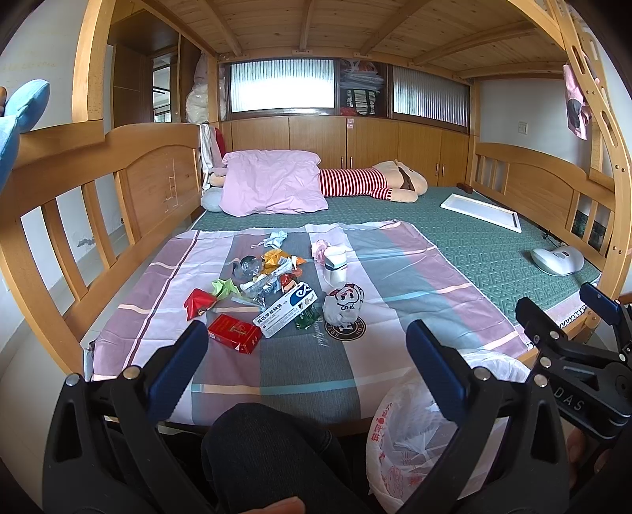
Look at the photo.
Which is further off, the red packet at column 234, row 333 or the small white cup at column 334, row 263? the small white cup
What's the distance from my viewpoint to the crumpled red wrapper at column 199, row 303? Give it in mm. 474 millimeters
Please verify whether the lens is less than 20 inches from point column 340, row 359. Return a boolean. true
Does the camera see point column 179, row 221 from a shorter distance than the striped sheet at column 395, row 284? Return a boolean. false
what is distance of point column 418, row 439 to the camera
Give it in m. 0.245 meters
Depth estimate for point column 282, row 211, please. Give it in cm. 104.8 centimeters
